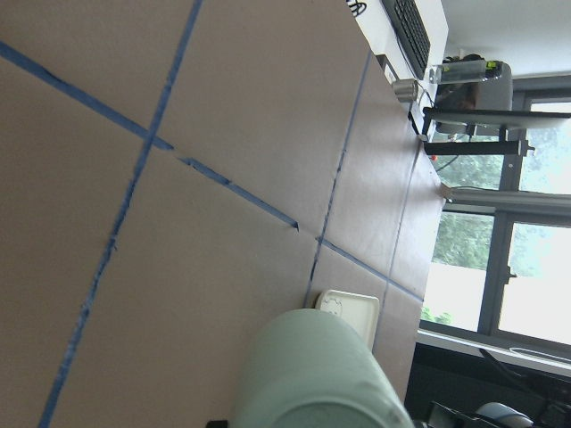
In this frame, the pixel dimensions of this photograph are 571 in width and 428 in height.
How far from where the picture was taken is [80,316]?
36.8 centimetres

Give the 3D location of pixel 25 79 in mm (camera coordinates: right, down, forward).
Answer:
(-197, -103, 312)

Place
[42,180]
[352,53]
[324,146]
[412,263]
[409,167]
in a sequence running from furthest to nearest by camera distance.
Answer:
[412,263] > [409,167] > [352,53] > [324,146] > [42,180]

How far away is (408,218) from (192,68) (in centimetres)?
84.0

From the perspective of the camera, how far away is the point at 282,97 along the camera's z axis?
1.937 feet

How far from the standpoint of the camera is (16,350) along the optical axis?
32.5 cm

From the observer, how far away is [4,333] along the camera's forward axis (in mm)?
316

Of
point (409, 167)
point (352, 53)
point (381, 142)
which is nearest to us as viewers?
point (352, 53)

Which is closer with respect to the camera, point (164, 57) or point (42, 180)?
point (42, 180)

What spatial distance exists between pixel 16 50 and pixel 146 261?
0.701 ft

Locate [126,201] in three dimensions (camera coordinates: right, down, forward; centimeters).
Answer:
(-15.2, -1.5, 39.5)

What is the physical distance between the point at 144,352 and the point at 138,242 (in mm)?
117

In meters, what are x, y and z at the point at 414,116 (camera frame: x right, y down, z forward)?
(0.336, -0.262, 1.085)

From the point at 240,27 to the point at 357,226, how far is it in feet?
1.562

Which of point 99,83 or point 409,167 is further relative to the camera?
point 409,167

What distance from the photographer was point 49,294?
343 millimetres

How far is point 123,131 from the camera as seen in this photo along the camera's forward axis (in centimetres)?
38.5

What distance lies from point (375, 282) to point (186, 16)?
28.69 inches

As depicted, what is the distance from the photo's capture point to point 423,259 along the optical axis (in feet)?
4.355

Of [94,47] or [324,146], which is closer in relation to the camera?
[94,47]

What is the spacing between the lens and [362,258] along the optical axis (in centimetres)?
89.6

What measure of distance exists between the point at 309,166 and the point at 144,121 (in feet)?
1.048

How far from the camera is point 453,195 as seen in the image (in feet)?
4.563
